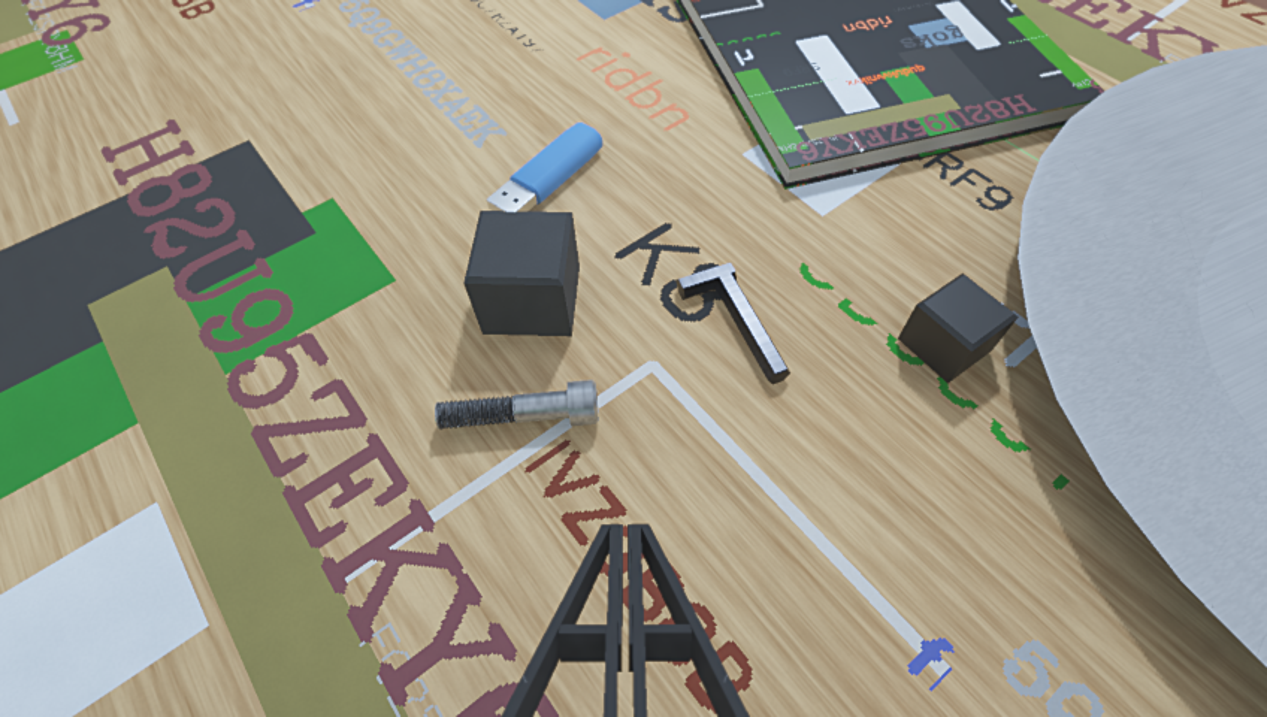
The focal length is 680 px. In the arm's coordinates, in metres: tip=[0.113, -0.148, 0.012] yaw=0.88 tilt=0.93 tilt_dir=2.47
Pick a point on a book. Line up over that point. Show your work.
Book: pixel (885, 78)
Going straight down, the gripper lands at: (630, 588)
Gap right in the picture: about 0.097 m
Gap up in the picture: about 0.183 m
Picture right, in the arm's axes = (cos(yaw), sin(yaw)) = (cos(0.88), sin(0.88)) = (0.637, 0.771)
Picture up, in the arm's axes = (-sin(yaw), cos(yaw)) = (-0.771, 0.637)
Move = gap right * picture right + gap up * picture up = 0.097 * (0.637, 0.771) + 0.183 * (-0.771, 0.637) = (-0.079, 0.191) m
New position = tip + move = (0.113, -0.148) + (-0.079, 0.191) = (0.034, 0.043) m
Distance to move = sqrt((-0.079)^2 + 0.191^2) = 0.207 m
Lined up before moving (within 0.02 m)? 0.207 >= 0.02, so no
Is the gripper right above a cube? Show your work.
Cube: pixel (523, 272)
Going straight down, the gripper lands at: (630, 588)
Gap right in the picture: about -0.027 m
Gap up in the picture: about 0.079 m
Picture right, in the arm's axes = (cos(yaw), sin(yaw)) = (cos(0.88), sin(0.88)) = (0.637, 0.771)
Picture up, in the arm's axes = (-sin(yaw), cos(yaw)) = (-0.771, 0.637)
Move = gap right * picture right + gap up * picture up = -0.027 * (0.637, 0.771) + 0.079 * (-0.771, 0.637) = (-0.078, 0.030) m
New position = tip + move = (0.113, -0.148) + (-0.078, 0.030) = (0.035, -0.118) m
Distance to move = sqrt((-0.078)^2 + 0.030^2) = 0.084 m
Lined up (within 0.02 m)? 0.084 >= 0.02, so no
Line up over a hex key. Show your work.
Hex key: pixel (740, 315)
Going straight down, the gripper lands at: (630, 588)
Gap right in the picture: about 0.034 m
Gap up in the picture: about 0.078 m
Picture right, in the arm's axes = (cos(yaw), sin(yaw)) = (cos(0.88), sin(0.88)) = (0.637, 0.771)
Picture up, in the arm's axes = (-sin(yaw), cos(yaw)) = (-0.771, 0.637)
Move = gap right * picture right + gap up * picture up = 0.034 * (0.637, 0.771) + 0.078 * (-0.771, 0.637) = (-0.038, 0.076) m
New position = tip + move = (0.113, -0.148) + (-0.038, 0.076) = (0.075, -0.072) m
Distance to move = sqrt((-0.038)^2 + 0.076^2) = 0.085 m
Lined up before moving (within 0.02 m)? 0.085 >= 0.02, so no
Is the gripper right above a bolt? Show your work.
Bolt: pixel (523, 408)
Going straight down, the gripper lands at: (630, 588)
Gap right in the picture: about -0.028 m
Gap up in the picture: about 0.046 m
Picture right, in the arm's axes = (cos(yaw), sin(yaw)) = (cos(0.88), sin(0.88)) = (0.637, 0.771)
Picture up, in the arm's axes = (-sin(yaw), cos(yaw)) = (-0.771, 0.637)
Move = gap right * picture right + gap up * picture up = -0.028 * (0.637, 0.771) + 0.046 * (-0.771, 0.637) = (-0.053, 0.008) m
New position = tip + move = (0.113, -0.148) + (-0.053, 0.008) = (0.060, -0.140) m
Distance to move = sqrt((-0.053)^2 + 0.008^2) = 0.054 m
Lined up (within 0.02 m)? 0.054 >= 0.02, so no
